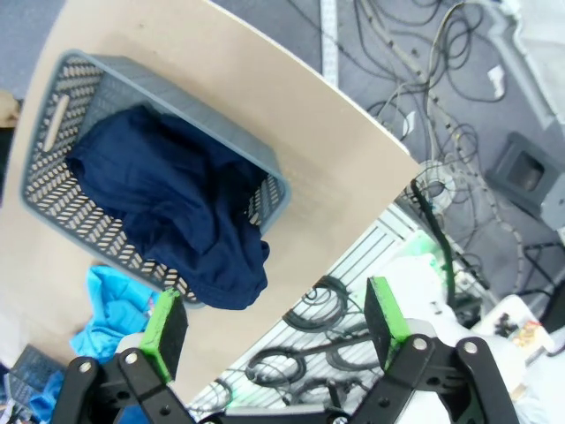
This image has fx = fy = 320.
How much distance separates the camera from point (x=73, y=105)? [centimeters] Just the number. 34.0
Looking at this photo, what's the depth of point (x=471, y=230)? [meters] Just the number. 1.551
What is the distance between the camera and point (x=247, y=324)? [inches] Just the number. 23.8
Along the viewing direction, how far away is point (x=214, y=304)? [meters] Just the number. 0.391
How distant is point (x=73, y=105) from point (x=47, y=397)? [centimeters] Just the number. 68.5
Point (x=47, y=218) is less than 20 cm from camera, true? no
